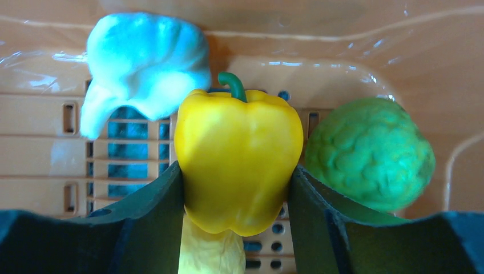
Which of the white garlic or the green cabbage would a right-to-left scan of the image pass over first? the green cabbage
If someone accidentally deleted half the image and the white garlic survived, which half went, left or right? right
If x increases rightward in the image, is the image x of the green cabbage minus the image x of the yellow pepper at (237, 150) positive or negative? positive
